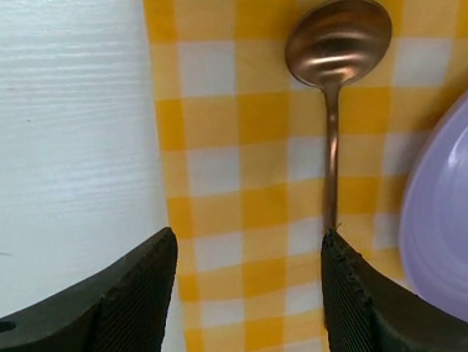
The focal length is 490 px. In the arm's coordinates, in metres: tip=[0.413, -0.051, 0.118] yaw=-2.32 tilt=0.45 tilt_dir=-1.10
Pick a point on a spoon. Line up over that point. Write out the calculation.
Spoon: pixel (341, 40)
Where the gripper would land: (221, 127)
Error right in the picture ≈ 0.052 m
Error up in the picture ≈ 0.043 m
Picture right, in the arm's axes = (cos(yaw), sin(yaw)) = (cos(-2.32), sin(-2.32)) = (-0.681, -0.732)
Picture up, in the arm's axes = (-sin(yaw), cos(yaw)) = (0.732, -0.681)
Move = error right × picture right + error up × picture up = 0.052 × (-0.681, -0.732) + 0.043 × (0.732, -0.681) = (-0.004, -0.067) m
New position = tip + move = (0.413, -0.051) + (-0.004, -0.067) = (0.409, -0.118) m
Distance to move = √((-0.004)² + (-0.067)²) = 0.067 m
Lined up before moving (within 0.02 m)? 0.067 ≥ 0.02, so no
